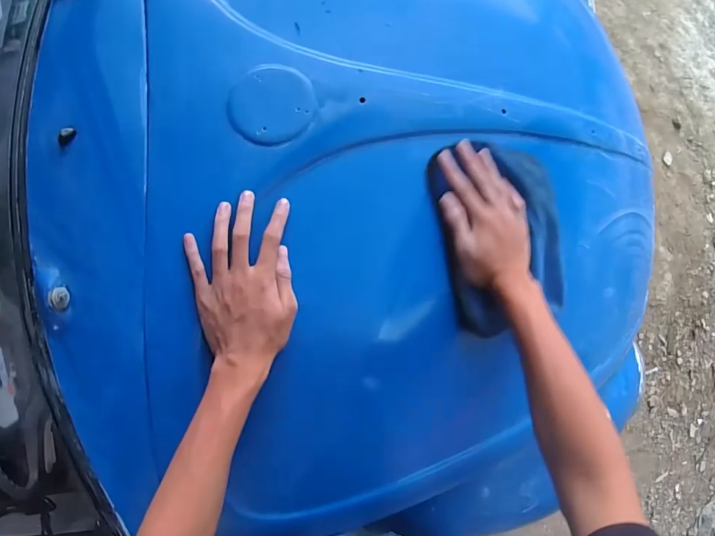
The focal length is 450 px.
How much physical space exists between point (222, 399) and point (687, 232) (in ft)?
6.54

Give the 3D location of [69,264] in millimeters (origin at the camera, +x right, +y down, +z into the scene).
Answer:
(-296, -15, 398)

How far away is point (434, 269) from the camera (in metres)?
0.51

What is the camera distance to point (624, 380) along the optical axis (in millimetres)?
864

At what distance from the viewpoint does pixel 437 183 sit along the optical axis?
1.645 feet

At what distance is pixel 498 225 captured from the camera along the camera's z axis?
492mm

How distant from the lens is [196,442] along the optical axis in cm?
36.4

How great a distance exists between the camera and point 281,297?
0.44 metres

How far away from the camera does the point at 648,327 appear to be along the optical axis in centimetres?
155.3

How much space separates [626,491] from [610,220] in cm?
48.7

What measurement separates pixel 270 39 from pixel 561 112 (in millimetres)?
396

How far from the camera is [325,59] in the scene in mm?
458

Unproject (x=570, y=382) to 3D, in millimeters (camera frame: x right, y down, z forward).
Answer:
(194, 100, 370)

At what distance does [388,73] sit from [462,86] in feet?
0.32

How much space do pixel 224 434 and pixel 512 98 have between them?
51.4cm

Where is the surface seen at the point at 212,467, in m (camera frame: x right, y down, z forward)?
(-0.133, 0.175, 0.363)

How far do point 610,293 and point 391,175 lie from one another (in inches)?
17.14

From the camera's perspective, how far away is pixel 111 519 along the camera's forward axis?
0.41m
